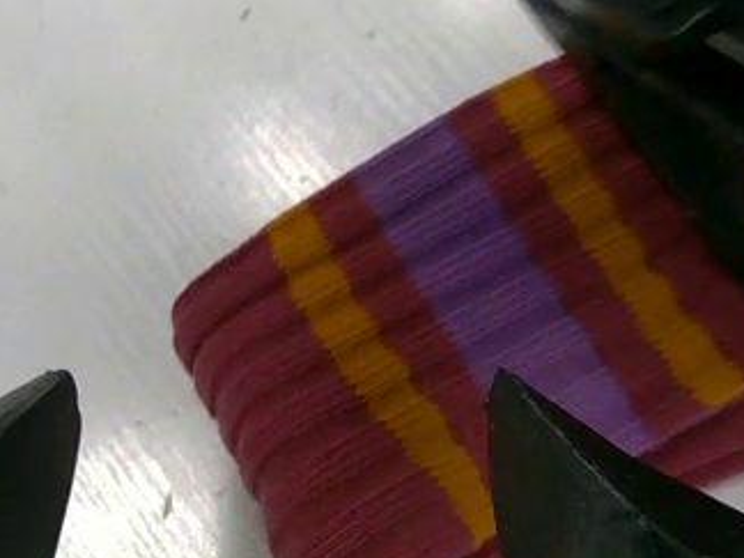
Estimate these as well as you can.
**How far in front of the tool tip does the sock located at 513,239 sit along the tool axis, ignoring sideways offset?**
Looks like 0.039 meters.

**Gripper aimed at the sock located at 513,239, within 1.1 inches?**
no

